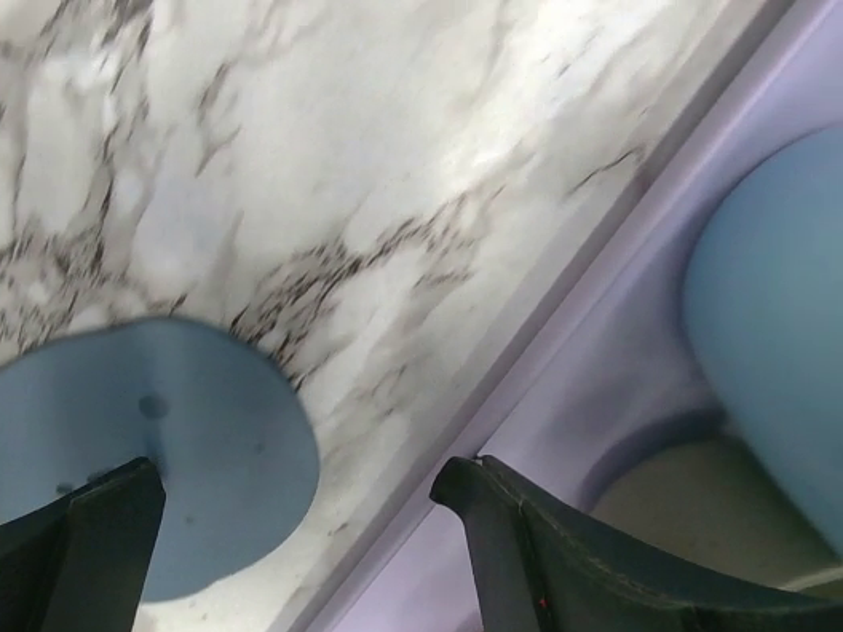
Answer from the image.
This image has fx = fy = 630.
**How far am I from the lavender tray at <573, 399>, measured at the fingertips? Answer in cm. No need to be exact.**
About 7 centimetres

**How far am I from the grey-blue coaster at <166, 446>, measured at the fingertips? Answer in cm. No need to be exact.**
About 3 centimetres

